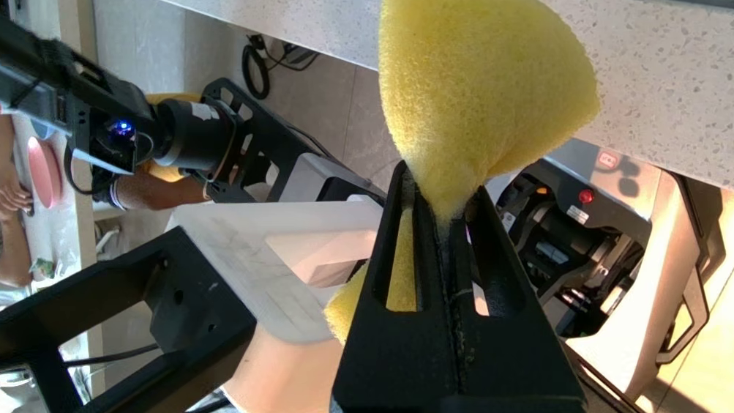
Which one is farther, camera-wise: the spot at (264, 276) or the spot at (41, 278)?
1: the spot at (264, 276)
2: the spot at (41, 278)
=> 2
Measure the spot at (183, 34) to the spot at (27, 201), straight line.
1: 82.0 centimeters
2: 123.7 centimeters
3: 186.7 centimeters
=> 2
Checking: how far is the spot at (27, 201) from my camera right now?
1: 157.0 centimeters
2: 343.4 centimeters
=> 1
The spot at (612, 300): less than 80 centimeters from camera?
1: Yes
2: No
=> 2
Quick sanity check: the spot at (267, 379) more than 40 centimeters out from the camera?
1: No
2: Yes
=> 1
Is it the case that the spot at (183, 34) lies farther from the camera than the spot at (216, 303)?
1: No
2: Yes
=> 2
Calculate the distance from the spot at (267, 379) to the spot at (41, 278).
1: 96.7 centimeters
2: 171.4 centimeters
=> 2
